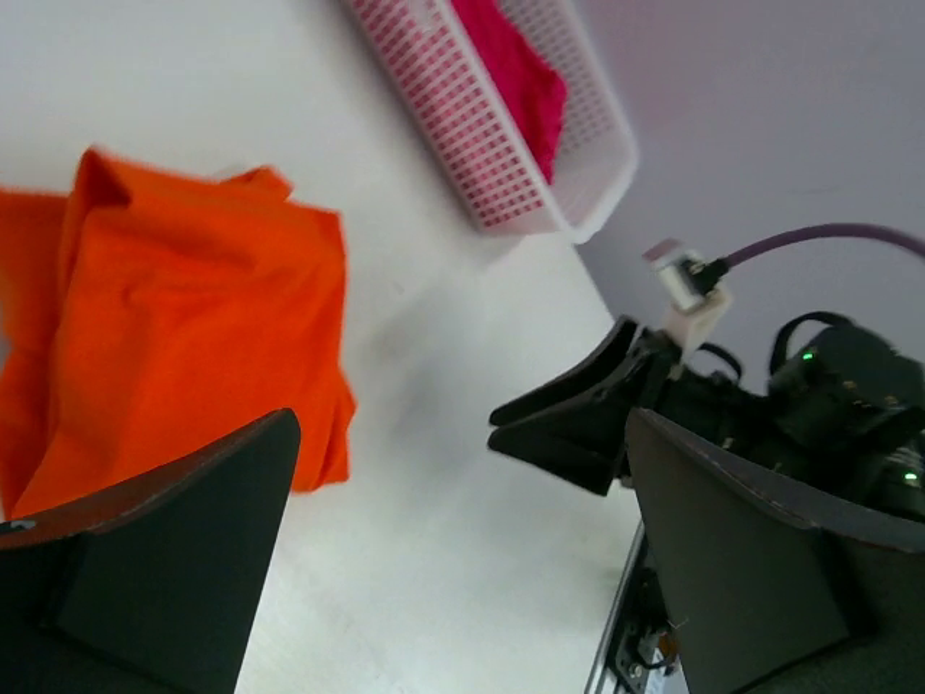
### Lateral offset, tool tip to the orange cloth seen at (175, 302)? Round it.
13 cm to the left.

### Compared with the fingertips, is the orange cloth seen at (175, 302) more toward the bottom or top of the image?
Top.

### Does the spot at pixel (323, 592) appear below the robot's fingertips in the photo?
Yes.

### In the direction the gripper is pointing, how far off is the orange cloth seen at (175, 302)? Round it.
11 cm.

